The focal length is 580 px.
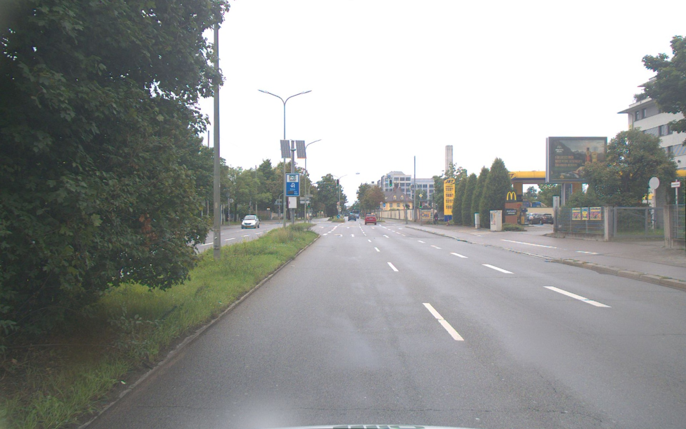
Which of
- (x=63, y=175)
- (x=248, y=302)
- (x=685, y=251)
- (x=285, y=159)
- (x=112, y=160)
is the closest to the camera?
(x=63, y=175)

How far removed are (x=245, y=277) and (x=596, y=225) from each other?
85.6 ft

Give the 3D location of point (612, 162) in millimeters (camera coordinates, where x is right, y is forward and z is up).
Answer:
(15568, 34072, 2707)

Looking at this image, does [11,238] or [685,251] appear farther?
[685,251]

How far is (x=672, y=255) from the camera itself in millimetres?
20526

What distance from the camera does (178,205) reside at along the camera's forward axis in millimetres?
6109

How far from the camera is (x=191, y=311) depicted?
24.3 feet

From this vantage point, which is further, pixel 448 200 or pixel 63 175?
pixel 448 200

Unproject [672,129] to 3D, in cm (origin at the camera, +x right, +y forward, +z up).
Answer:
(1177, 2093, 283)

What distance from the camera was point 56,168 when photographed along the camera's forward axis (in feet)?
15.9

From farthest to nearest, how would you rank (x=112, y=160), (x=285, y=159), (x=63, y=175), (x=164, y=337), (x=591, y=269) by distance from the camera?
(x=285, y=159), (x=591, y=269), (x=164, y=337), (x=112, y=160), (x=63, y=175)

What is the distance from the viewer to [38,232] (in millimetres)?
4209

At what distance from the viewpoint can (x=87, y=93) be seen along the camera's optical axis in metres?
4.25

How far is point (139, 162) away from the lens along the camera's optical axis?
5169 mm

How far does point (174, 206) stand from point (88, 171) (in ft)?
3.23

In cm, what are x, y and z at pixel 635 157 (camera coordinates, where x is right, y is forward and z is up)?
(1638, 3293, 289)

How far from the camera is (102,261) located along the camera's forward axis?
4918 millimetres

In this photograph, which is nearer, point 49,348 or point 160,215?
point 49,348

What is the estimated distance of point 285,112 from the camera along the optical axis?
145 ft

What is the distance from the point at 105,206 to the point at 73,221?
1.75 ft

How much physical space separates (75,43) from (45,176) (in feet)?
3.63

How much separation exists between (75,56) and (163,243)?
7.42ft

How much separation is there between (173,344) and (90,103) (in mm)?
2899
